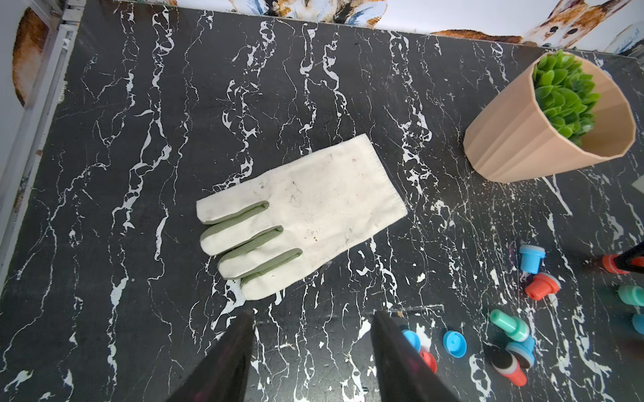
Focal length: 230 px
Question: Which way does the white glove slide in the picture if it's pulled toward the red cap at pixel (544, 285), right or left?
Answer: Right.

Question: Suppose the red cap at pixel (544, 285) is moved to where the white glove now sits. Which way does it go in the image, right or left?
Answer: Left.

